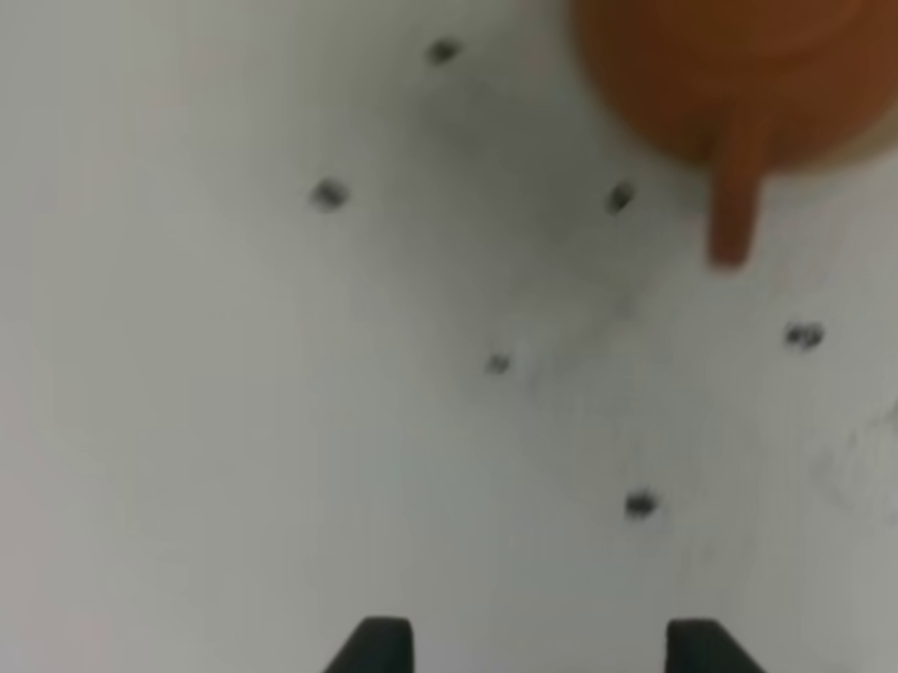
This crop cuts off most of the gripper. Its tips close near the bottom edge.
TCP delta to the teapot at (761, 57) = right: 0.063 m, then up: 0.055 m, then forward: 0.186 m
